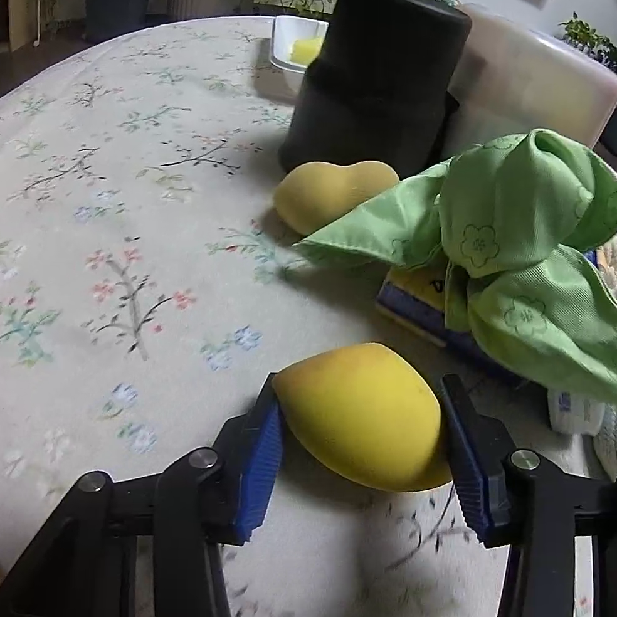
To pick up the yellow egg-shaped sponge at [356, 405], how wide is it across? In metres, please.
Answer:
0.037 m
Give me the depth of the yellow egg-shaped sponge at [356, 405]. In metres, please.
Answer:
0.090 m
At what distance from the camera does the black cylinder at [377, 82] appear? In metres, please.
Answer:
0.161 m
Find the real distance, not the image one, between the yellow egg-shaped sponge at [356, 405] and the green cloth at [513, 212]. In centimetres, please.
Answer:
7.3 cm
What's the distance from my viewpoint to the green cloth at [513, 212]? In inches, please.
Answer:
4.4 in
